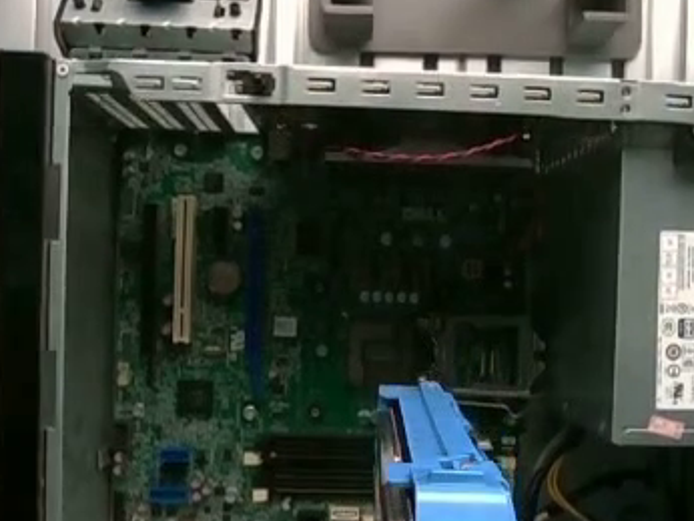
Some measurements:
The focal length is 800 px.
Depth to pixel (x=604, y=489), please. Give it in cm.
approximately 48.3 centimetres
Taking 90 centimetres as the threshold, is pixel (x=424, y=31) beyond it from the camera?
nope
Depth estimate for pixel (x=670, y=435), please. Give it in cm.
approximately 33.5 centimetres
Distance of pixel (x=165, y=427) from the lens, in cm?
approximately 47.5 centimetres
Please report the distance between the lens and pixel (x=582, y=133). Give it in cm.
approximately 36.6 centimetres
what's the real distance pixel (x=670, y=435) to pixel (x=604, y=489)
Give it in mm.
approximately 165 millimetres
